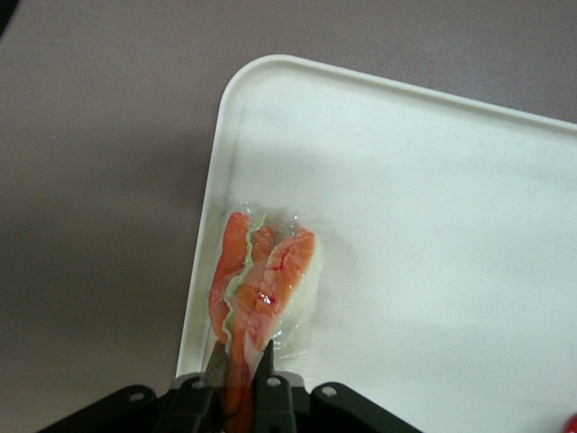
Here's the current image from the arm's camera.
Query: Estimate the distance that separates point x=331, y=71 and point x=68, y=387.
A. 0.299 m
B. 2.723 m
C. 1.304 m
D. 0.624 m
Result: A. 0.299 m
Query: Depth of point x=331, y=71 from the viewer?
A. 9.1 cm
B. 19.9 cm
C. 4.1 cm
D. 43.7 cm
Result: B. 19.9 cm
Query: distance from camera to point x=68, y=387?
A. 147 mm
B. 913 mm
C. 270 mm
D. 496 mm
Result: C. 270 mm
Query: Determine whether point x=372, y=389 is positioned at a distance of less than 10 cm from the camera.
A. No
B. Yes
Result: A. No
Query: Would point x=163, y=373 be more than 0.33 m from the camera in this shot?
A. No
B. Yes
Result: A. No
